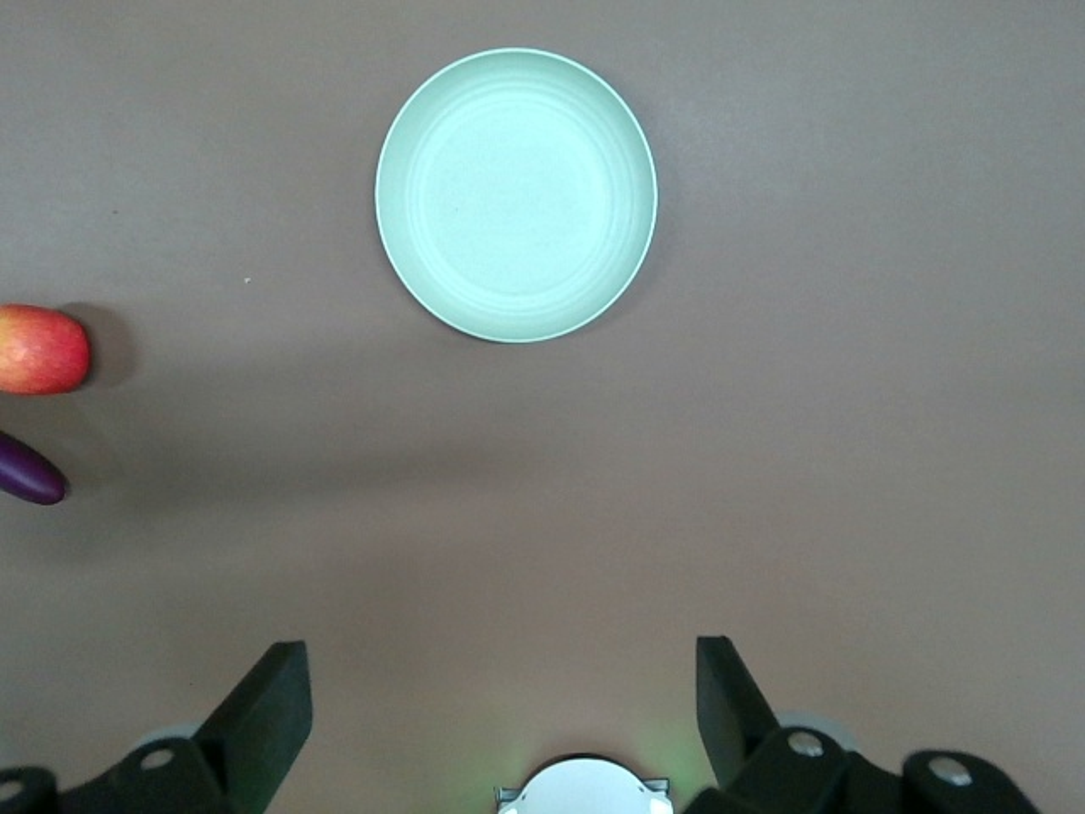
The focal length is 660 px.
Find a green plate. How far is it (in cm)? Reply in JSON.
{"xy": [516, 195], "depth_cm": 54.0}
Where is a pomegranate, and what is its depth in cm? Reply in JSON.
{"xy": [38, 350], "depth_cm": 51.6}
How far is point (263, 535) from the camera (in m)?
0.624
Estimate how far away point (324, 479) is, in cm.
61.0
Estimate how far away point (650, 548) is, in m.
0.626
